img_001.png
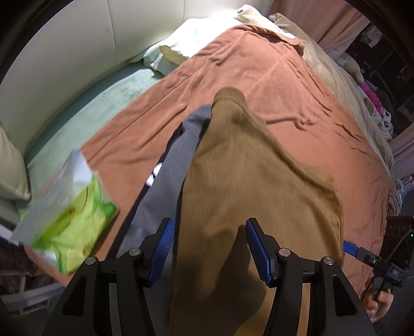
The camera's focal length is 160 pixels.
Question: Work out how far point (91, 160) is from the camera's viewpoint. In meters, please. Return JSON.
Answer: {"value_m": 0.196}

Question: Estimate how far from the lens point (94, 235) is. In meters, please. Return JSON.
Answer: {"value_m": 0.139}

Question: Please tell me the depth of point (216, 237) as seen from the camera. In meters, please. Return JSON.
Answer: {"value_m": 0.120}

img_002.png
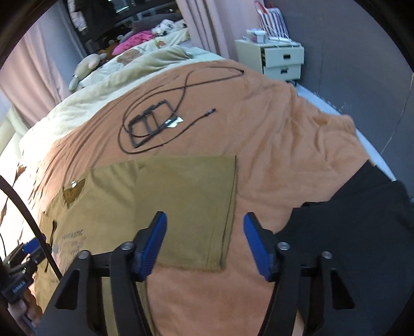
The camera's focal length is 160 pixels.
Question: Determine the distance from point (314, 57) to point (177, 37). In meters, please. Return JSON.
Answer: {"value_m": 1.091}

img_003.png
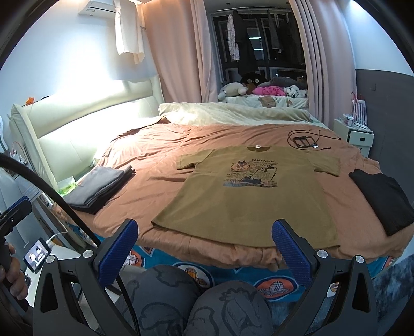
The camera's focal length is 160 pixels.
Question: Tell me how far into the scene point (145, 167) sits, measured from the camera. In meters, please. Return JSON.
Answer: {"value_m": 0.786}

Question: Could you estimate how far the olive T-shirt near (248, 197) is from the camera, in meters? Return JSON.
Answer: {"value_m": 0.485}

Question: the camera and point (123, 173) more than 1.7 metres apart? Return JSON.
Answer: {"value": false}

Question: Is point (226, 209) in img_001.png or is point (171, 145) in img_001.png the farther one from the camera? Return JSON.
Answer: {"value": "point (171, 145) in img_001.png"}

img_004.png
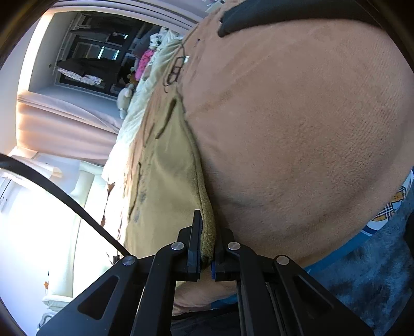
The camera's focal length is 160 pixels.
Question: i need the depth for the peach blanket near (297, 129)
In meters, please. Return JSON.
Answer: {"value_m": 0.109}

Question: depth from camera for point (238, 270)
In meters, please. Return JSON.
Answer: {"value_m": 0.071}

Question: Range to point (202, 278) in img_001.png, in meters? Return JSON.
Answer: {"value_m": 0.109}

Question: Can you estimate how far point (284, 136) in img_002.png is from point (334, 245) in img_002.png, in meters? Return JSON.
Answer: {"value_m": 0.240}

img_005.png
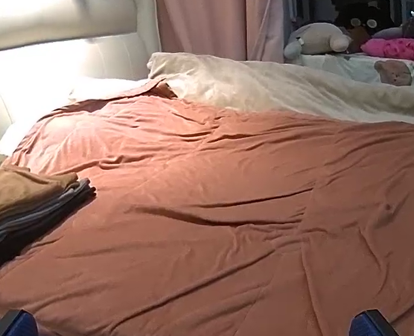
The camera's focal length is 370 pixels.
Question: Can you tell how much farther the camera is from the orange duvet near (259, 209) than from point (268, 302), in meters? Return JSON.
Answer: {"value_m": 0.251}

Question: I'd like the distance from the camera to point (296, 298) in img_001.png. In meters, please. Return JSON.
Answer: {"value_m": 0.042}

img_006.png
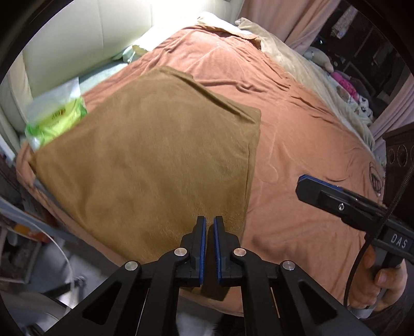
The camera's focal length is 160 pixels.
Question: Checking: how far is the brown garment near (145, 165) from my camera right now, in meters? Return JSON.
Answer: {"value_m": 0.160}

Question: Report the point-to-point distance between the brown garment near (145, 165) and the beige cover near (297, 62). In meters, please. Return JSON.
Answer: {"value_m": 1.137}

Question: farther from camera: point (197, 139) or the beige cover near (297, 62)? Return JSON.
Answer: {"value": "beige cover near (297, 62)"}

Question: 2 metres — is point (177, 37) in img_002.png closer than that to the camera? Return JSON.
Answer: {"value": true}

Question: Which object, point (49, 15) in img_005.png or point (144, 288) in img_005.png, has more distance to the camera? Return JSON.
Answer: {"value": "point (49, 15) in img_005.png"}

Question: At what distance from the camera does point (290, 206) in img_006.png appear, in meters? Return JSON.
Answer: {"value_m": 0.271}

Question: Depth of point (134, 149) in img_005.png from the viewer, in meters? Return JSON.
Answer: {"value_m": 1.149}

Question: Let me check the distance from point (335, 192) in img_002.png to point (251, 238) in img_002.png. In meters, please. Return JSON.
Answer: {"value_m": 0.222}

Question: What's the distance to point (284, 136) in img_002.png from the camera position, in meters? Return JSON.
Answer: {"value_m": 0.319}

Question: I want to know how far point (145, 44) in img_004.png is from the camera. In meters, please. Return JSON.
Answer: {"value_m": 1.288}

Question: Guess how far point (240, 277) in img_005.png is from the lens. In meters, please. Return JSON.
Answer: {"value_m": 0.486}

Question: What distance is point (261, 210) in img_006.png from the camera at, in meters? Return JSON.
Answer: {"value_m": 0.246}

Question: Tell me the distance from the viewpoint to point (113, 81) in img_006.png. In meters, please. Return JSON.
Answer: {"value_m": 0.305}

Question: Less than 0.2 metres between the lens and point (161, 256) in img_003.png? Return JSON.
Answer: {"value": false}

